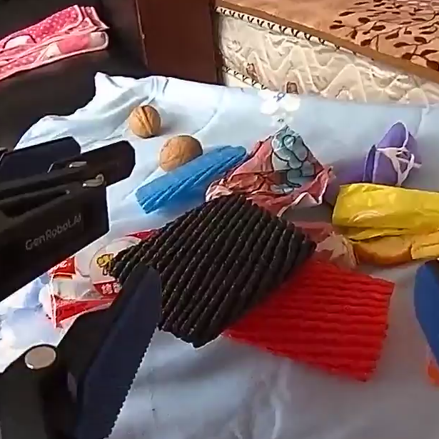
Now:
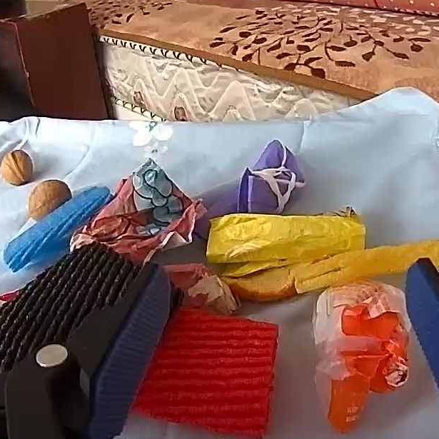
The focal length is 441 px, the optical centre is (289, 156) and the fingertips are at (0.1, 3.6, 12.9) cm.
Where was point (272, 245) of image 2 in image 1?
[394, 215]
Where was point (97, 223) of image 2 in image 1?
[234, 177]
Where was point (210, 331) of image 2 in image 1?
[332, 282]
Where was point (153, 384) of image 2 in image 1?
[276, 322]
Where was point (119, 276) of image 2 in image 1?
[259, 225]
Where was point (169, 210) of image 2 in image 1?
[302, 173]
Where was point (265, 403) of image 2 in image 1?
[377, 349]
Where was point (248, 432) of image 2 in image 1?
[357, 374]
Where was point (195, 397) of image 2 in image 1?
[312, 337]
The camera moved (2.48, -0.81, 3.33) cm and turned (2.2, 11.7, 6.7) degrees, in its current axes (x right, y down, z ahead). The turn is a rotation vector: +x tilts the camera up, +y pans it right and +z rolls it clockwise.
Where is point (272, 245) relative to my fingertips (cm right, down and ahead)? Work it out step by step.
In image 1: (394, 215)
Lens distortion: too large to triangulate
Depth by eye ≈ 25.1 cm
Right of the camera = (x - centre x) · depth / focal length = (272 - 289) · 25.1 / 441 = -1.0 cm
Down from the camera = (y - centre y) · depth / focal length = (245 - 156) · 25.1 / 441 = 5.1 cm
From the fingertips = (right, down, depth) - fingertips = (-1.0, 5.1, 25.1) - (0.1, 3.6, 12.9) = (-1.1, 1.5, 12.2) cm
If I closed now, would that point be between the fingertips? no
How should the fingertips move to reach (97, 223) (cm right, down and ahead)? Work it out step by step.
In image 1: (234, 177)
Lens distortion: too large to triangulate
Depth by eye ≈ 26.1 cm
Right of the camera ≈ -12.3 cm
Down from the camera ≈ 4.2 cm
From the fingertips = (right, down, depth) - fingertips = (-12.3, 4.2, 26.1) - (0.1, 3.6, 12.9) = (-12.4, 0.6, 13.2) cm
If I closed now, would that point be between the fingertips? no
